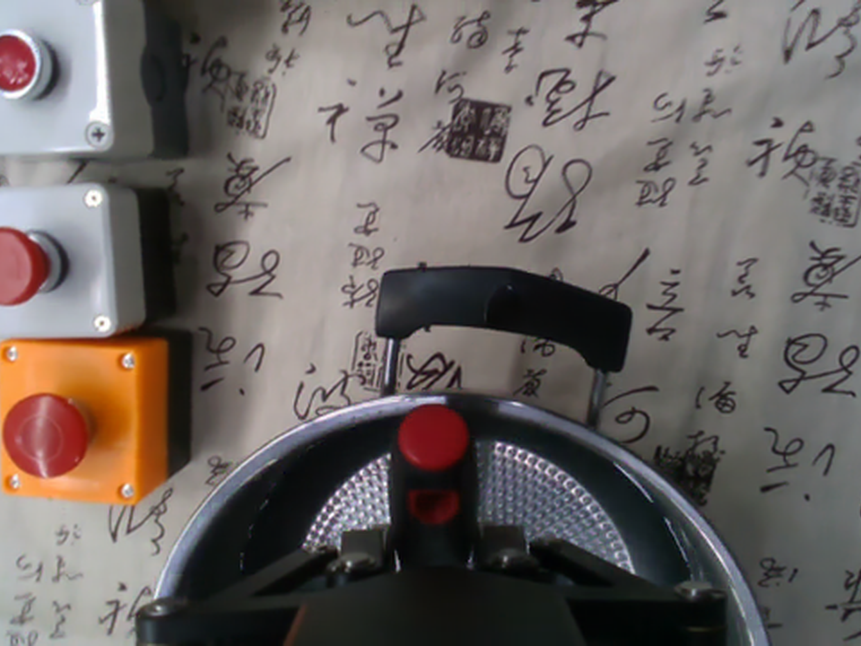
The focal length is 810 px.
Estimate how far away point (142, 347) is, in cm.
39.8
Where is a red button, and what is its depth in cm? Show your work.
Location: (43, 424)
Endpoints: (4, 435), (90, 435)
Size in pixels = 90 - 4 = 86 px
True size ~ 3.9 cm
Distance from the camera = focal length * true size / size in pixels = 810 * 3.9 / 86 = 36.7 cm
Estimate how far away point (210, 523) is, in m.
0.361
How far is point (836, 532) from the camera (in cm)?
43.2
